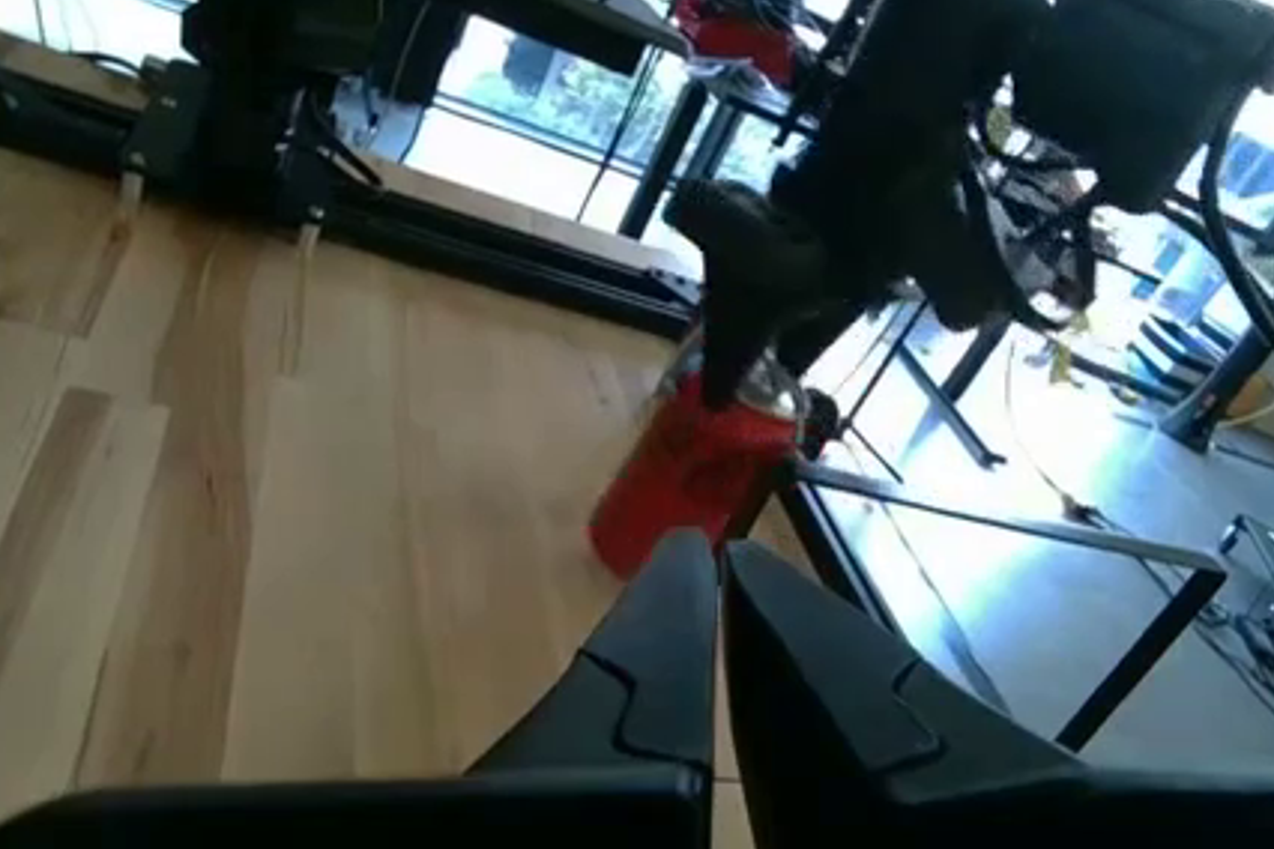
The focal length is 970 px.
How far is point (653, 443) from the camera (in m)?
0.464
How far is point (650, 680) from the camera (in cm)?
6.9
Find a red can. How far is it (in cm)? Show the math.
Position in the image: (704, 461)
Opposite edges: (642, 440), (737, 513)
Apparent size = √((737 - 642)² + (513 - 440)²) = 120 px
Actual size ≈ 5.7 cm
Depth = focal length × actual size / apparent size = 970 × 5.7 / 120 = 46.1 cm
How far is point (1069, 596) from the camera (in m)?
2.698
